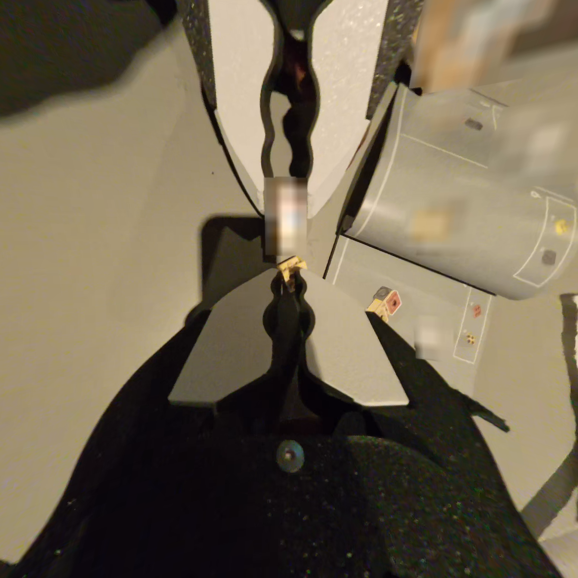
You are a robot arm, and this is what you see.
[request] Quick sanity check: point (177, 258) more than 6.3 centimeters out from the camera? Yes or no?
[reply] yes
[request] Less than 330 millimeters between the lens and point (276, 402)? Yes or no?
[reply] yes
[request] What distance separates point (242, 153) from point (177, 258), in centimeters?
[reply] 7.2
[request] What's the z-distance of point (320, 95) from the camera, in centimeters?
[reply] 10.5
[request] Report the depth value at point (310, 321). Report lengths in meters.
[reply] 0.094
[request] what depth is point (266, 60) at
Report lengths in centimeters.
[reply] 10.1
